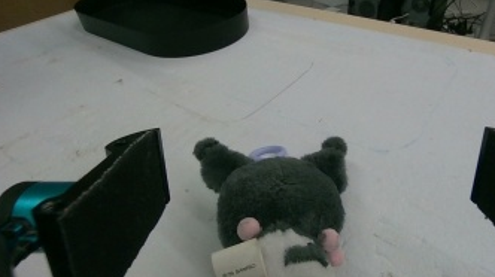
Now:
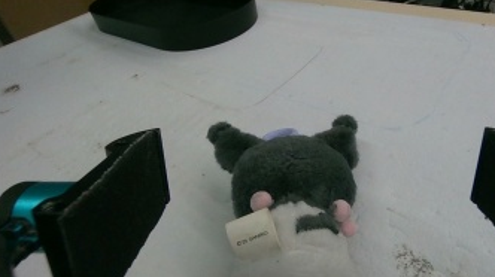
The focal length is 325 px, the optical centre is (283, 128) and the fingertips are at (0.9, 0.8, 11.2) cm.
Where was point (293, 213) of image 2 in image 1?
[281, 244]
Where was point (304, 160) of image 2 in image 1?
[294, 185]
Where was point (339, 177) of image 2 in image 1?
[328, 204]
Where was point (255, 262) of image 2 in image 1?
out of view
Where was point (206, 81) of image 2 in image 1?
[194, 90]
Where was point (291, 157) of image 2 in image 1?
[281, 181]
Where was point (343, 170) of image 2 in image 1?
[333, 196]
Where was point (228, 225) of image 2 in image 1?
[214, 255]
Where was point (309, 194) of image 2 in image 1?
[298, 222]
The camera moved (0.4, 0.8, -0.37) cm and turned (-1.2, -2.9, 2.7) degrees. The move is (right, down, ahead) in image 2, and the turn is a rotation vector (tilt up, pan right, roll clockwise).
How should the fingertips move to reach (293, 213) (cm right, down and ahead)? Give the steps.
Match in image 1: (281, 244)
Lens distortion: small
Without the rotation = (281, 244) rotated by (1.2, 2.9, -2.7) degrees = (303, 236)
Parallax in y = 236 − 213 = 23 px
Pixels from centre = 236 − 128 = 108 px
Depth = (focal length × move down − pixels from centre × move ahead) / parallax = (325 × 0.8 − 108 × (-0.37)) / 23 = (260 − (-39.96)) / 23 = 299.96 / 23 = 13.0 cm
Right of the camera = (x − centre x) × depth / focal length = (293 − 283) × 13.0 / 325 = 0.4 cm
Down from the camera = (y − centre y) × depth / focal length = (213 − 128) × 13.0 / 325 = 3.4 cm
From the fingertips = (right, down, depth) − fingertips = (0.4, 3.4, 13.0) − (0.9, 0.8, 11.2) = (-0.5, 2.6, 1.8) cm
Between the fingers? no
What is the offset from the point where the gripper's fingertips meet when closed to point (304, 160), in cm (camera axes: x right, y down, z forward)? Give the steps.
Match in image 1: (294, 185)
Lens distortion: small
Without the rotation = (294, 185) rotated by (1.2, 2.9, -2.7) degrees = (313, 177)
Parallax in y = 177 − 160 = 17 px
Pixels from centre = 177 − 128 = 49 px
Depth = (focal length × move down − pixels from centre × move ahead) / parallax = (325 × 0.8 − 49 × (-0.37)) / 17 = (260 − (-18.13)) / 17 = 278.13 / 17 = 16.4 cm
Right of the camera = (x − centre x) × depth / focal length = (304 − 283) × 16.4 / 325 = 1.1 cm
Down from the camera = (y − centre y) × depth / focal length = (160 − 128) × 16.4 / 325 = 1.6 cm
From the fingertips = (right, down, depth) − fingertips = (1.1, 1.6, 16.4) − (0.9, 0.8, 11.2) = (0.2, 0.8, 5.2) cm
Between the fingers? no
